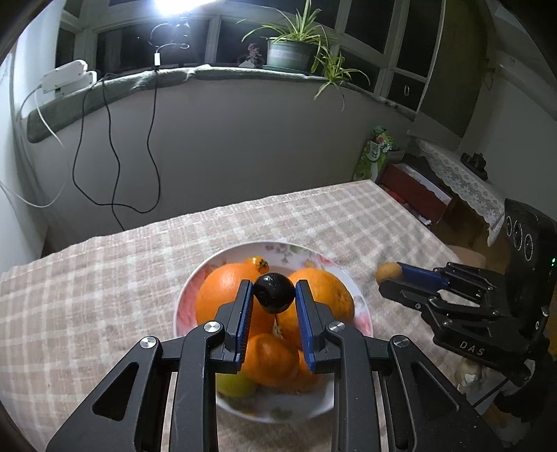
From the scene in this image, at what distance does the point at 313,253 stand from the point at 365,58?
1903 mm

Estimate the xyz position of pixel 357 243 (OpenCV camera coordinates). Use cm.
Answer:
(12.3, 1.8, 30.2)

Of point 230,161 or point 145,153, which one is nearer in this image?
point 145,153

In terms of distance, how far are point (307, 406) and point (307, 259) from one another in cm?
14.9

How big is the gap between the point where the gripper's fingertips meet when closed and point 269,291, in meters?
0.018

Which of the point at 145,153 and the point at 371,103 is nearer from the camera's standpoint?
the point at 145,153

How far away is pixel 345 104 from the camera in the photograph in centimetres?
61.6

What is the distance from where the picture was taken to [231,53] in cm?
85.9

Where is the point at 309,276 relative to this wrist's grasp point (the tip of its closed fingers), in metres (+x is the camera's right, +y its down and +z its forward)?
(0.027, 0.000, 0.031)

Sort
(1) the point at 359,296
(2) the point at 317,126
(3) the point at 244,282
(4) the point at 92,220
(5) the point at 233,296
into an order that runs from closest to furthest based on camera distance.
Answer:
(3) the point at 244,282 → (5) the point at 233,296 → (1) the point at 359,296 → (4) the point at 92,220 → (2) the point at 317,126

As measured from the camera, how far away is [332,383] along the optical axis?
0.139 meters

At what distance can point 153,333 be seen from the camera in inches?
6.47

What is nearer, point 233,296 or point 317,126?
point 233,296

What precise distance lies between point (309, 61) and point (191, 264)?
64.1 cm

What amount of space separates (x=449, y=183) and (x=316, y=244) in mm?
1119

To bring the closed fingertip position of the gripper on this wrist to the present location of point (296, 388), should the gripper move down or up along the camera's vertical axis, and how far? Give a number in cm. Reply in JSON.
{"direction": "down", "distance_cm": 7.7}

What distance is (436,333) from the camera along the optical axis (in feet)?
0.329

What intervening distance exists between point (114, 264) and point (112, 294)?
0.042 meters

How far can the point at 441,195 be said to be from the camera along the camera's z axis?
2.333 feet

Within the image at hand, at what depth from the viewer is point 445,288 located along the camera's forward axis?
0.144 meters

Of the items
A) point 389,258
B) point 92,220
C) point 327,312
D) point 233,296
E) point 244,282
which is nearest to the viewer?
point 327,312

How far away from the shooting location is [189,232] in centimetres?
26.6

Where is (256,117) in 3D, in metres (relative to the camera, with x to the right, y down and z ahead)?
(-0.048, -0.301, 0.508)

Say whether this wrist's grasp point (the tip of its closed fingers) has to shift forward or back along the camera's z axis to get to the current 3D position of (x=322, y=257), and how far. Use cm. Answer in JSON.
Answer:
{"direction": "forward", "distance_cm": 9.6}

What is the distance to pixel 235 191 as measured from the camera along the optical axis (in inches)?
25.37

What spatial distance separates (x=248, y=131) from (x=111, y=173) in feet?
1.205

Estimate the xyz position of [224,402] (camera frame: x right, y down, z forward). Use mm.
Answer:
(-35, 121, 112)
